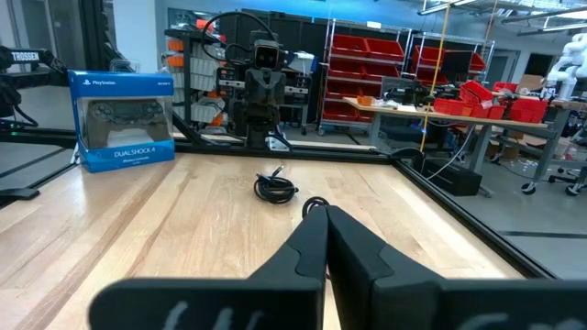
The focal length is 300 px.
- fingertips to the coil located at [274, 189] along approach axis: 38.6 cm
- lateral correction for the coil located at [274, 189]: left
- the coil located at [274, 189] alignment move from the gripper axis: left by 4.6 cm, down by 16.9 cm
